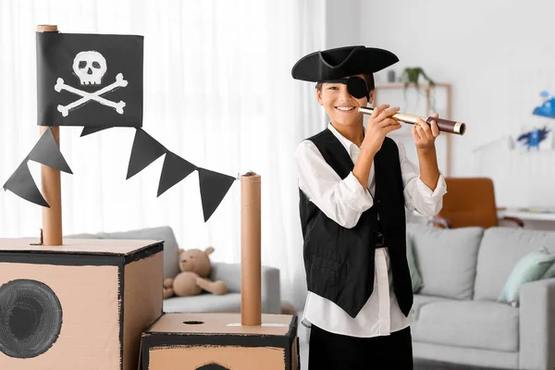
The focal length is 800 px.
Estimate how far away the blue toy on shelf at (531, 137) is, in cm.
668.0
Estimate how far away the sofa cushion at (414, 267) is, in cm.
480.9
